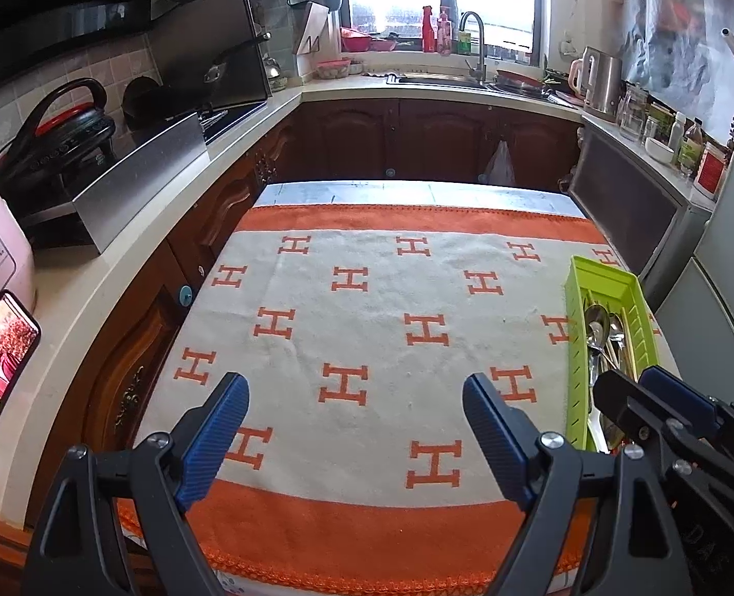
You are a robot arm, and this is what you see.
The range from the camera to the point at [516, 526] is 19.7 centimeters.
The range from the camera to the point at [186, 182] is 44.4 centimeters.
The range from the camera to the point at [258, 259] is 44.4 centimeters.
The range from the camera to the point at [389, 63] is 124.5 centimeters.
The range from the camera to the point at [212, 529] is 19.8 centimeters.
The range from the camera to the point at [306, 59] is 104.4 centimeters.
